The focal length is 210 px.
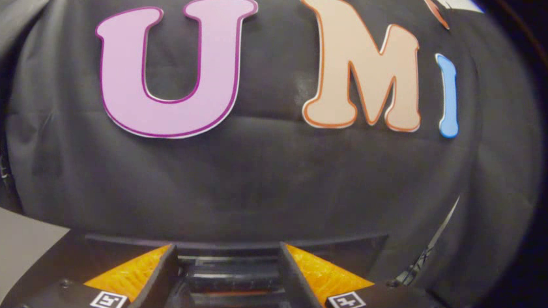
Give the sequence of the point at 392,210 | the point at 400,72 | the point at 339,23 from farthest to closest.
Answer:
the point at 392,210 → the point at 400,72 → the point at 339,23

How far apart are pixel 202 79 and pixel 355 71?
0.254 meters

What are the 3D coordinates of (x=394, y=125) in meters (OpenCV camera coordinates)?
(0.257, -0.071, 0.396)

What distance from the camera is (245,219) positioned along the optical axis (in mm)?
403

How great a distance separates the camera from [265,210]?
40.4 centimetres

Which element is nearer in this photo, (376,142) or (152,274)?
(152,274)

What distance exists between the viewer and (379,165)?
1.385 feet

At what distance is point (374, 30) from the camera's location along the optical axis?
12.69 inches

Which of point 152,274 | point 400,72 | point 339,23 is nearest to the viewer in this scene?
point 152,274

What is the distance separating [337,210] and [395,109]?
274 mm

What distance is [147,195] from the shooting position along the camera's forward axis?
36.4 cm

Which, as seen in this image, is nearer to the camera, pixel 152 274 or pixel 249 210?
pixel 152 274

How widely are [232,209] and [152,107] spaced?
0.265 m

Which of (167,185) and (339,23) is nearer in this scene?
(339,23)

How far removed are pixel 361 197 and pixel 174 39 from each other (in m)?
0.505

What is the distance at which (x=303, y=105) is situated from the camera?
0.342 metres

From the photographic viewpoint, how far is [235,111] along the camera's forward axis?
33.3cm

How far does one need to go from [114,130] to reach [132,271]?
0.353 meters

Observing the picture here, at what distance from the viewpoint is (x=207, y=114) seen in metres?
0.323

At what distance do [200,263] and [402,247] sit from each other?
65.8cm

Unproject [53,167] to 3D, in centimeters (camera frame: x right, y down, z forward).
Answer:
(-49.9, 2.5, 29.0)

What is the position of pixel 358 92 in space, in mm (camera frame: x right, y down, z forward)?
(152, -123, 342)

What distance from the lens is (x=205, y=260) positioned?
0.173 meters
